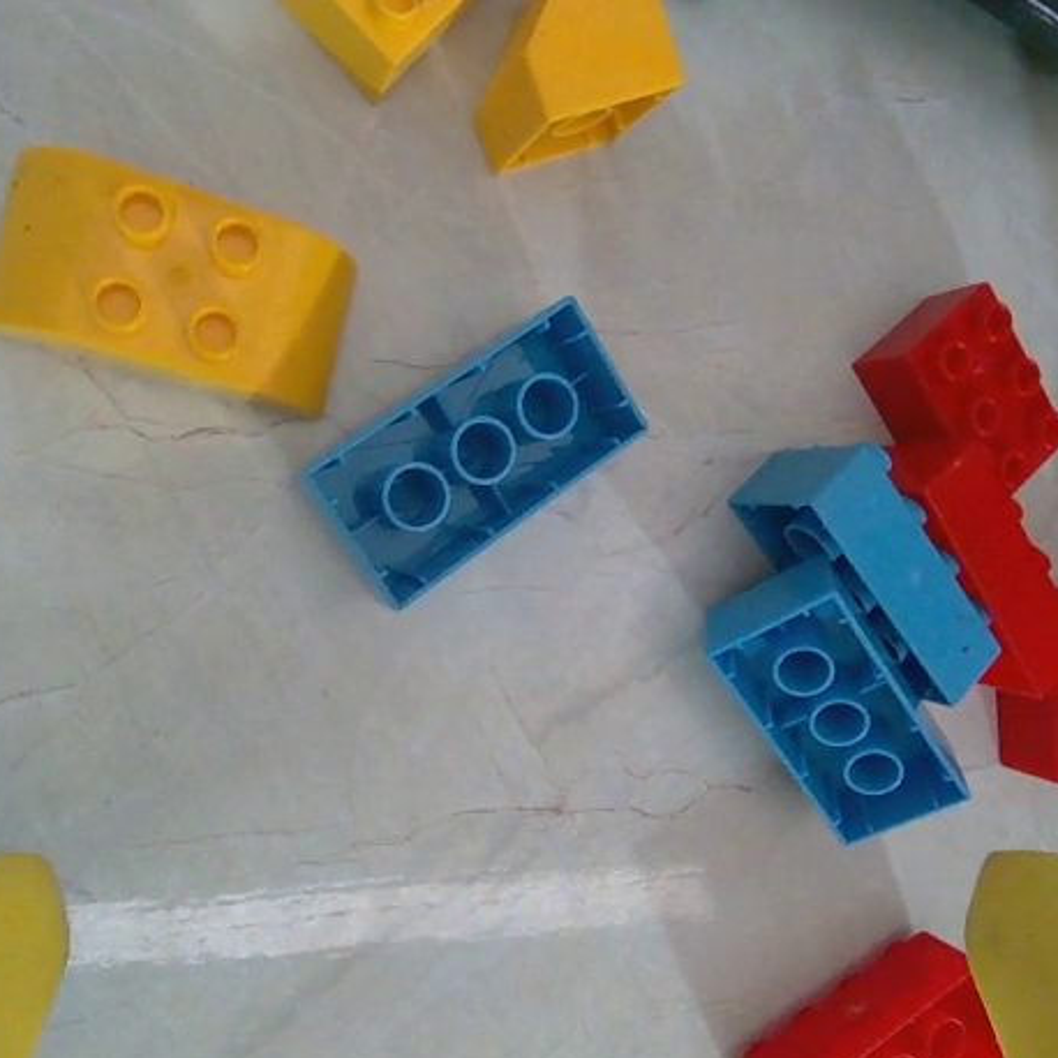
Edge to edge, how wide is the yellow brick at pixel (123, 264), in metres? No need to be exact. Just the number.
0.03
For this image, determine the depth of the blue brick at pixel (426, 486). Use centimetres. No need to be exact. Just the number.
18
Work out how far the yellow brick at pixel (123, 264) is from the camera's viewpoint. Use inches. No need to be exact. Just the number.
6
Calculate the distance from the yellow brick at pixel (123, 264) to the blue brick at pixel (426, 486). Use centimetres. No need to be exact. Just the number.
7
